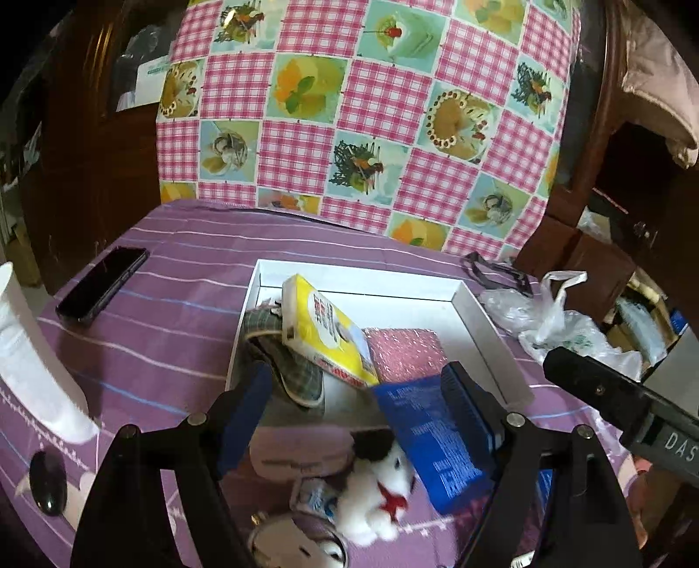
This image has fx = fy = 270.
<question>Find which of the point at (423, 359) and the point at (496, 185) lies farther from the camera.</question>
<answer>The point at (496, 185) is the farther one.</answer>
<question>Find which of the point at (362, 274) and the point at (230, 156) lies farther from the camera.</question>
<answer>The point at (230, 156) is the farther one.</answer>
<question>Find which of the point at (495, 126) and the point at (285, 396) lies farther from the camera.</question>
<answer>The point at (495, 126) is the farther one.</answer>
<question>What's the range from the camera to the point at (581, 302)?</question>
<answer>Close to 56.5 cm.</answer>
